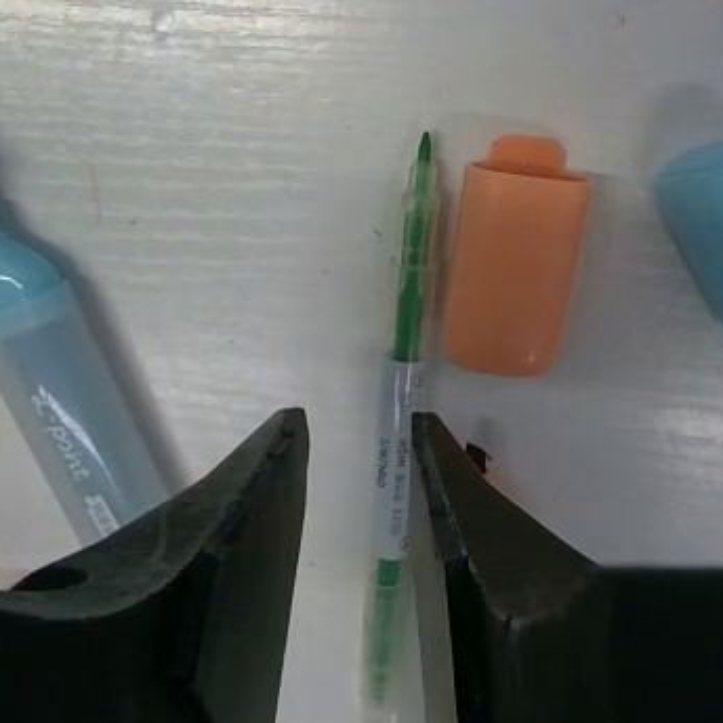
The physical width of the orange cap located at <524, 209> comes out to 2.3 centimeters.
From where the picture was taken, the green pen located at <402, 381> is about 17.7 centimeters away.
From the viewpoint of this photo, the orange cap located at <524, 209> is 15.0 centimeters away.
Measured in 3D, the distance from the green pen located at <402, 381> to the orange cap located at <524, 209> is 4.8 centimeters.
